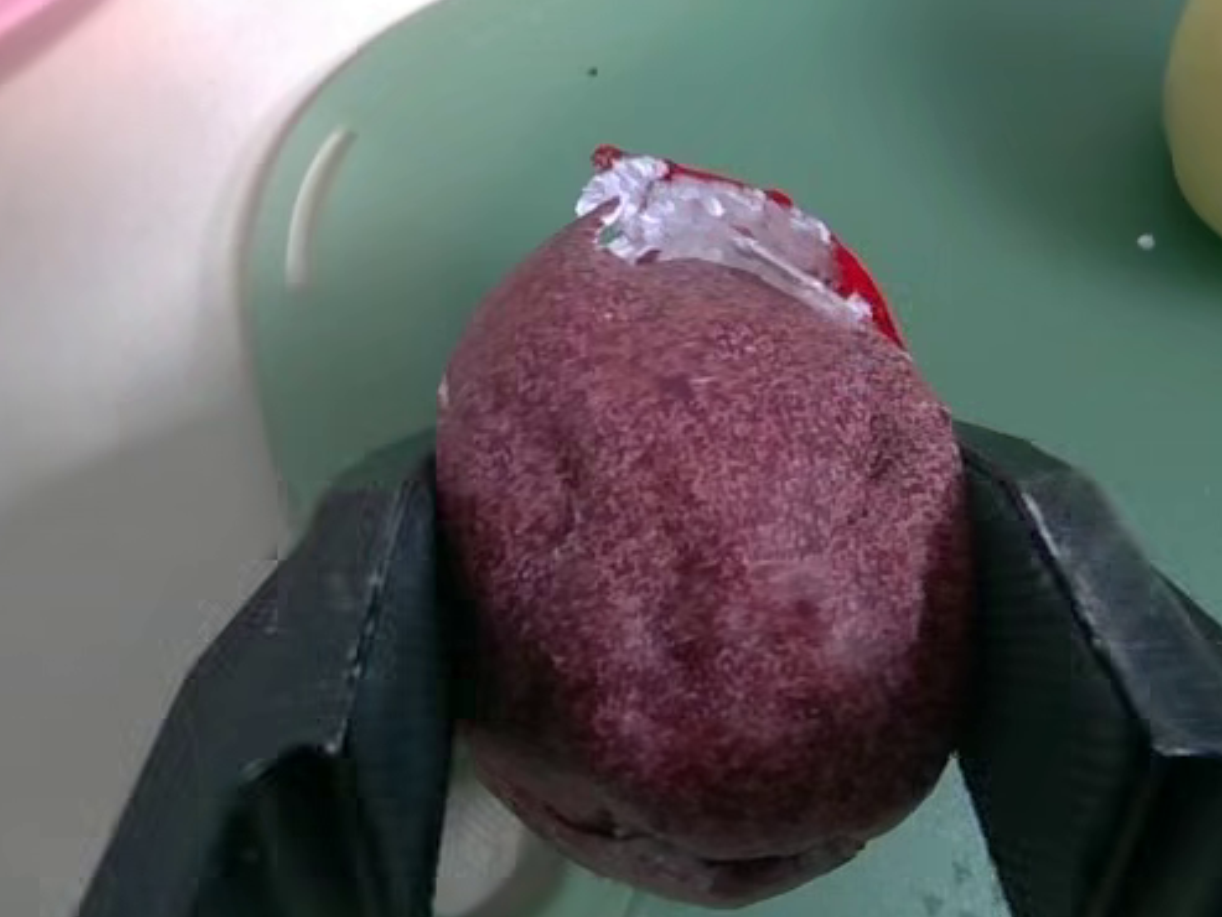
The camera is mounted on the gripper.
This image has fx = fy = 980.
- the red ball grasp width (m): 0.041
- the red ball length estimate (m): 0.066
